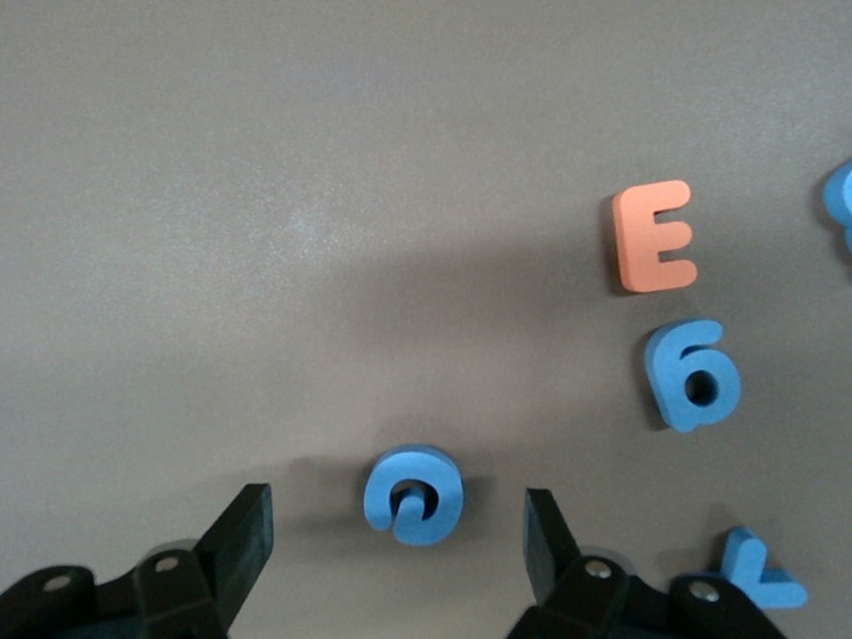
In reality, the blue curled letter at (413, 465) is 1.2 inches wide.
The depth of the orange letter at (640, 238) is 6.0 inches.
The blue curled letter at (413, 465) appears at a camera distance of 6.5 inches.
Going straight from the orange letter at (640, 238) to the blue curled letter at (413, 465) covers 3.9 inches.
